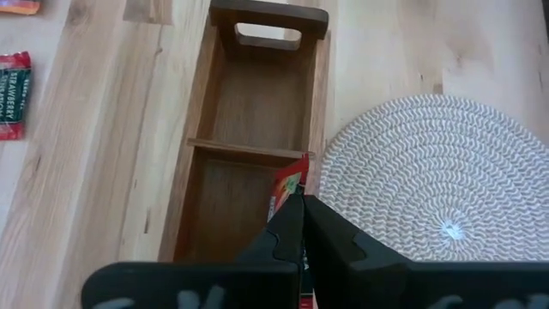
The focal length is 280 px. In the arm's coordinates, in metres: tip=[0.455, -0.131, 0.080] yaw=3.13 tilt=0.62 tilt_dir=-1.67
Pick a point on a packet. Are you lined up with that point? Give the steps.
Packet: pixel (14, 63)
Spot straight below the gripper: (283, 215)
Gap right in the image ~ -0.202 m
Gap up in the image ~ 0.109 m
Image right, in the arm's axes = (cos(yaw), sin(yaw)) = (cos(3.13), sin(3.13)) = (-1.000, 0.012)
Image up, in the arm's axes = (-sin(yaw), cos(yaw)) = (-0.012, -1.000)
Move = gap right * image right + gap up * image up = -0.202 * (-1.000, 0.012) + 0.109 * (-0.012, -1.000) = (0.201, -0.111) m
New position = tip + move = (0.455, -0.131) + (0.201, -0.111) = (0.656, -0.242) m
Length of the move = sqrt(0.201**2 + (-0.111)**2) = 0.230 m
Lined up (within 0.02 m)? 0.230 >= 0.02, so no
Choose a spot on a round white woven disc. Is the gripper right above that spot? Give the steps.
Round white woven disc: pixel (435, 177)
Spot straight below the gripper: (283, 215)
Gap right in the image ~ 0.109 m
Gap up in the image ~ 0.027 m
Image right, in the arm's axes = (cos(yaw), sin(yaw)) = (cos(3.13), sin(3.13)) = (-1.000, 0.012)
Image up, in the arm's axes = (-sin(yaw), cos(yaw)) = (-0.012, -1.000)
Move = gap right * image right + gap up * image up = 0.109 * (-1.000, 0.012) + 0.027 * (-0.012, -1.000) = (-0.109, -0.026) m
New position = tip + move = (0.455, -0.131) + (-0.109, -0.026) = (0.346, -0.157) m
Length of the move = sqrt((-0.109)**2 + (-0.026)**2) = 0.112 m
Lined up (within 0.02 m)? 0.112 >= 0.02, so no
